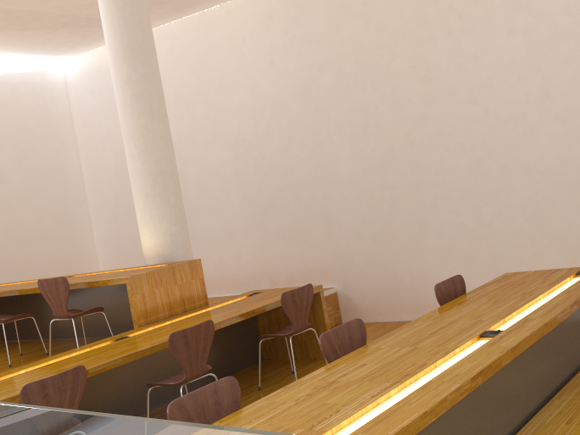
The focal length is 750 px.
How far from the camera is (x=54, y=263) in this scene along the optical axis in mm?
9316

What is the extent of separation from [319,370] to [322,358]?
294 cm

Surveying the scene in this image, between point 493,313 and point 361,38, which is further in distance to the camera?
point 361,38

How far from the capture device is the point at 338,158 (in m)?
7.34

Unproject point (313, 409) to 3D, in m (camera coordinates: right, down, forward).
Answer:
(0.08, 0.68, 2.70)

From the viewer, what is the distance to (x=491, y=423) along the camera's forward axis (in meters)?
2.84

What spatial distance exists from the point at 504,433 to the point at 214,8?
6216 millimetres

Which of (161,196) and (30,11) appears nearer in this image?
(161,196)

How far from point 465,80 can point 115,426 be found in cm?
488

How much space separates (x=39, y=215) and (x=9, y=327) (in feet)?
5.66

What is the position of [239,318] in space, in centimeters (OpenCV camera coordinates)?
(-35, 71, 531)

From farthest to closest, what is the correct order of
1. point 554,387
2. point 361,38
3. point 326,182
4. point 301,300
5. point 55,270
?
point 55,270 > point 326,182 > point 361,38 > point 301,300 > point 554,387

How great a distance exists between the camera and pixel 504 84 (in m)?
6.24

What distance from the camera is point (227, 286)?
334 inches

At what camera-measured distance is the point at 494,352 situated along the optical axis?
3.02 metres

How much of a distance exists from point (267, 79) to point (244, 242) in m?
1.79

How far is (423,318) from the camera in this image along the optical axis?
3.97 metres

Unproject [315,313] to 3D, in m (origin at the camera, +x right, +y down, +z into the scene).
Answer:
(0.20, 0.78, 6.14)

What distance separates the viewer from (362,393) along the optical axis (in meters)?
2.78

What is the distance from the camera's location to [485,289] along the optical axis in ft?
14.7

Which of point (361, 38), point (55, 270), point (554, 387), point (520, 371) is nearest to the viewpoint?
point (520, 371)

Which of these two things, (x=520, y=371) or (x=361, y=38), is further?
(x=361, y=38)

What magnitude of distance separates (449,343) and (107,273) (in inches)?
152
